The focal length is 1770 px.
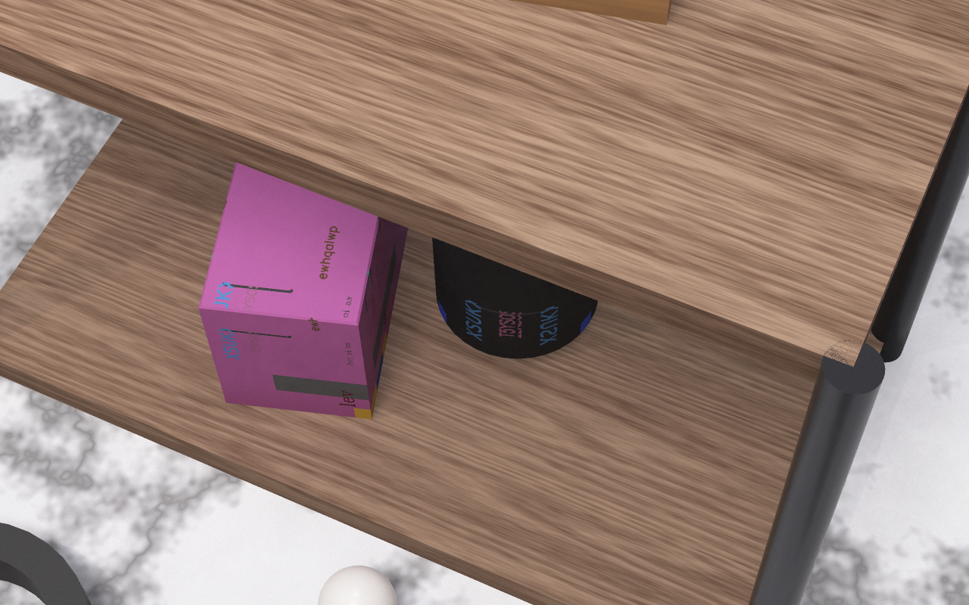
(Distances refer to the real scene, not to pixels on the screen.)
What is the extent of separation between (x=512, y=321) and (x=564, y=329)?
2.7 centimetres

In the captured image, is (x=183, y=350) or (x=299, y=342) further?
(x=183, y=350)

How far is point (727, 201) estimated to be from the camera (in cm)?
48.3

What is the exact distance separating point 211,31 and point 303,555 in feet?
0.855

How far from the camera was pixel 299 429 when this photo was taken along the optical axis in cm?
71.7

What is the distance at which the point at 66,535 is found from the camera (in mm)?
711

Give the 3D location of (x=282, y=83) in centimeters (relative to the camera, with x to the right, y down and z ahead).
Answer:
(-5.8, -6.3, 50.6)

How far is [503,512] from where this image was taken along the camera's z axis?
0.697 metres

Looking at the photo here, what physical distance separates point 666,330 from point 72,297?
25.2 centimetres

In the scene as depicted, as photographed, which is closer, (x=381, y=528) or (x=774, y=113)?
(x=774, y=113)

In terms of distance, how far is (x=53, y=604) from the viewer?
0.670 m

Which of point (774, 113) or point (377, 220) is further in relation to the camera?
point (377, 220)

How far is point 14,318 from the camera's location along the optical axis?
74.7cm

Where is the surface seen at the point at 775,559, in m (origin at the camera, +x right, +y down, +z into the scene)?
(0.090, 0.080, 0.549)

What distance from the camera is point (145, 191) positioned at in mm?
780

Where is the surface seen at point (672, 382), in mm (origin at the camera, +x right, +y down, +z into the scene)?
(77, 33, 726)

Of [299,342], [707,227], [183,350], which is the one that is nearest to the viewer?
[707,227]

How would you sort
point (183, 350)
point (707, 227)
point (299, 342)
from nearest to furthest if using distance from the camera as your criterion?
point (707, 227) → point (299, 342) → point (183, 350)

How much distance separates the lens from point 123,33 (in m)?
0.517

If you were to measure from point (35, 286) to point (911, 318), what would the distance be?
36.8 centimetres

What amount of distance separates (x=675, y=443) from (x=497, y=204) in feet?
0.833

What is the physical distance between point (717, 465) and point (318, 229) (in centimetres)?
18.5

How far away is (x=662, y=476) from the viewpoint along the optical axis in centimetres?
70.4
